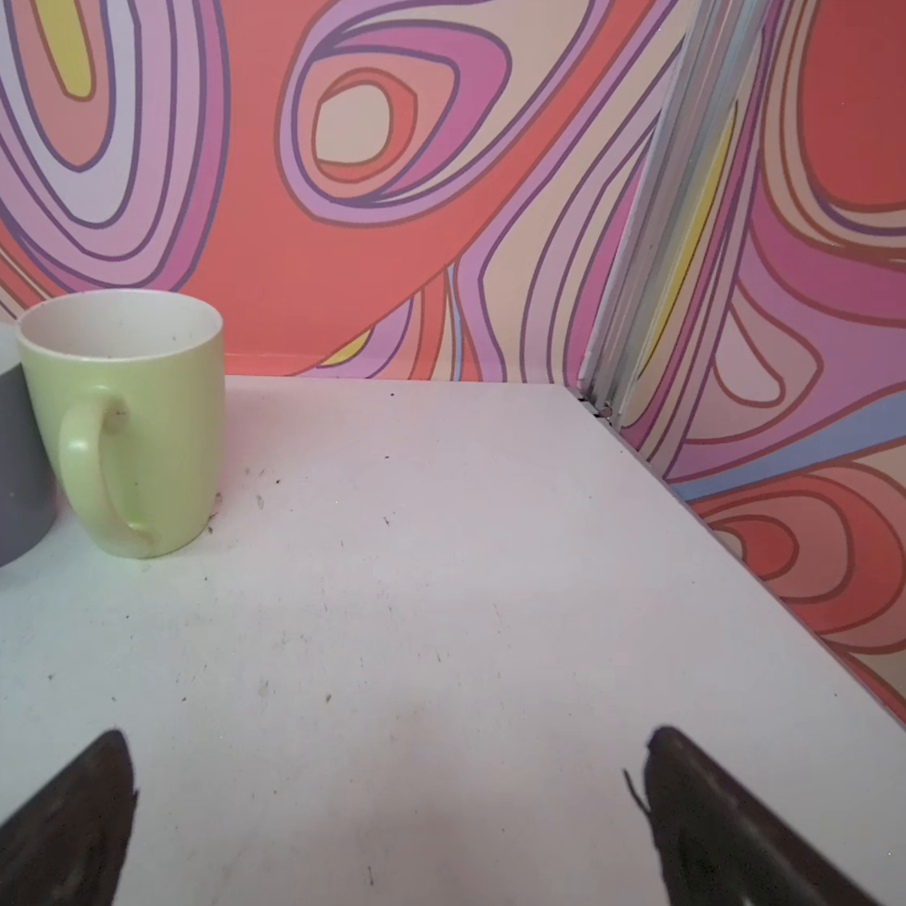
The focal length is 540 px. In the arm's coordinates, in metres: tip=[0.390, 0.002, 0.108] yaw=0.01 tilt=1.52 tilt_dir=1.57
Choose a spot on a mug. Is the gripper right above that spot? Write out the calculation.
Mug: pixel (148, 422)
Going straight down, the gripper lands: below the image
Error right in the image ≈ -0.099 m
Error up in the image ≈ 0.142 m
Image right, in the arm's axes = (cos(yaw), sin(yaw)) = (cos(0.01), sin(0.01)) = (1.000, 0.010)
Image up, in the arm's axes = (-sin(yaw), cos(yaw)) = (-0.010, 1.000)
Move = error right * image right + error up * image up = -0.099 * (1.000, 0.010) + 0.142 * (-0.010, 1.000) = (-0.100, 0.141) m
Target = tip + move = (0.390, 0.002) + (-0.100, 0.141) = (0.290, 0.143) m
Length of the move = sqrt((-0.100)^2 + 0.141^2) = 0.173 m
Lined up (within 0.02 m)? 0.173 >= 0.02, so no
